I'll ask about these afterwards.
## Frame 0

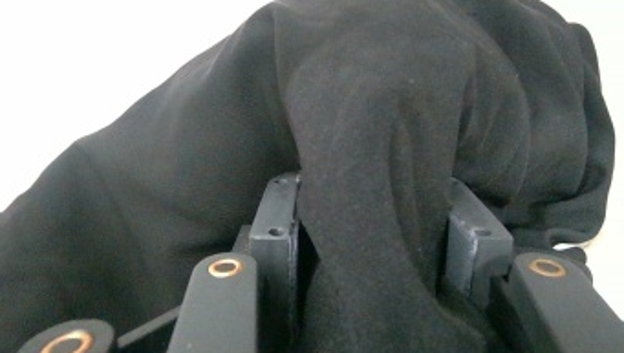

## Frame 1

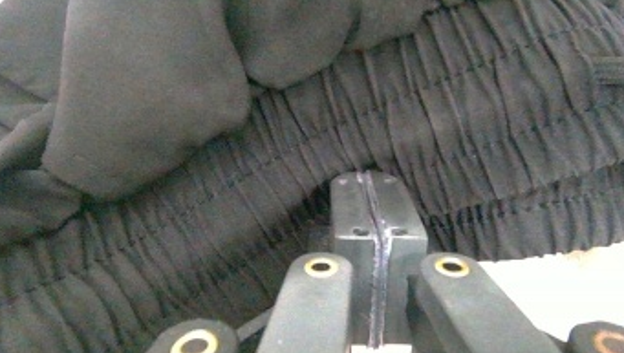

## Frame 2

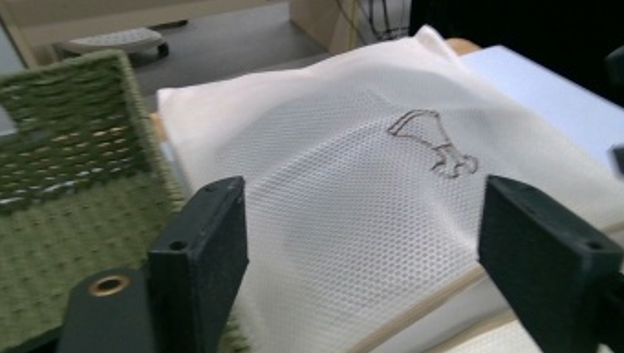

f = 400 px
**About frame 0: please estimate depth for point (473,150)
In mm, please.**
about 96 millimeters

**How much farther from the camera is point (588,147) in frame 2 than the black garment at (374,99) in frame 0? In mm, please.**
353 millimeters

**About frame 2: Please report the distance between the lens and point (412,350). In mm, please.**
about 260 millimeters

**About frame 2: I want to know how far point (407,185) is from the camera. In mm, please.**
about 282 millimeters

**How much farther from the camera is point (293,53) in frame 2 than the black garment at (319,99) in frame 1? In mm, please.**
1775 millimeters

